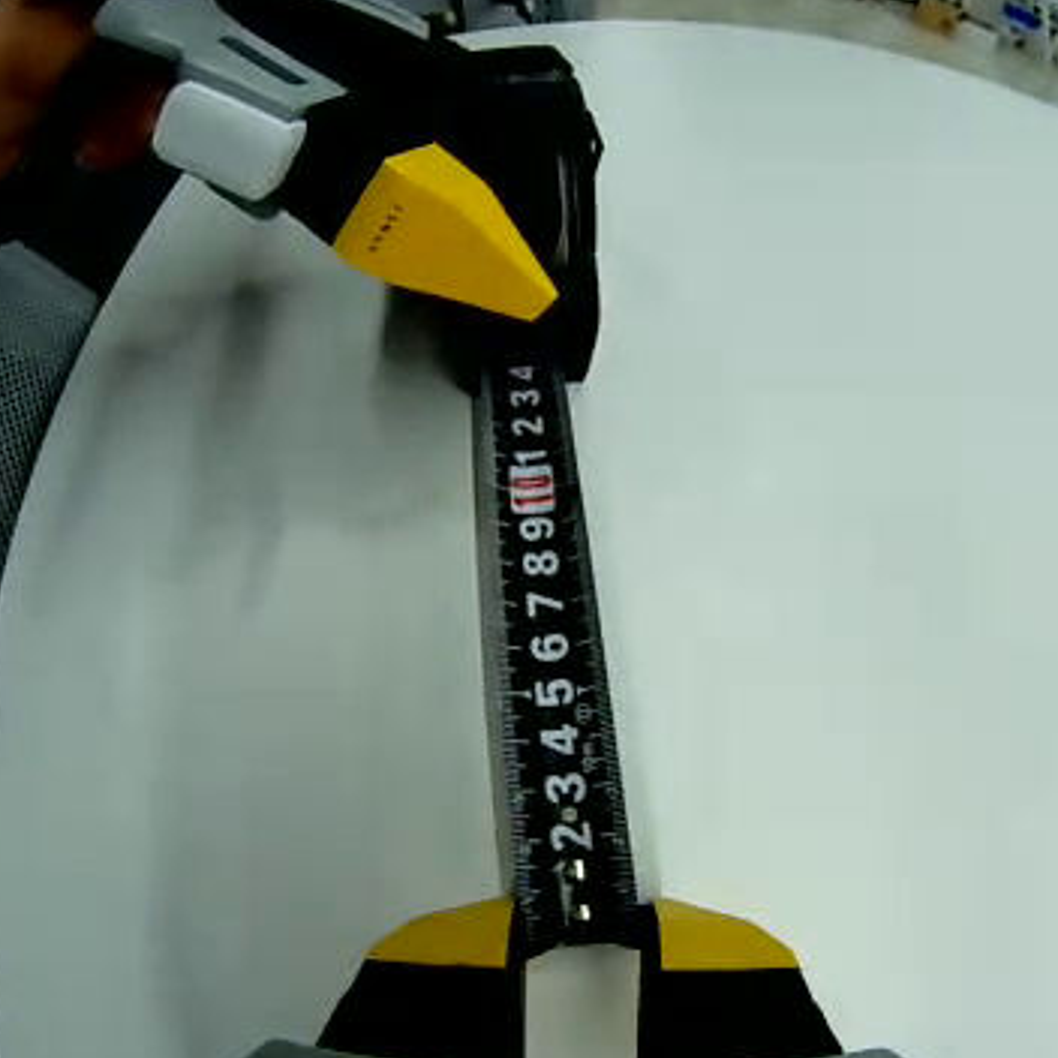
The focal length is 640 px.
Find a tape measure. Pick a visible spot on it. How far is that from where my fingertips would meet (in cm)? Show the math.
Where the fingertips would meet: at (602, 877), depth ≈ 12.5 cm
Tape measure: at (572, 879), depth ≈ 10.8 cm
Ahead = object depth - fingertip depth = 10.8 - 12.5 = -1.7 cm
Right of the fingertips ≈ -0.6 cm
Down from the fingertips ≈ -0.8 cm
Distance = √(ahead² + right² + down²) = √((-1.7)² + (-0.6)² + (-0.8)²) = 2.0 cm
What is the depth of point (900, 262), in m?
0.202
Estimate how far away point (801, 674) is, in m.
0.146
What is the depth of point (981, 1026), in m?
0.110
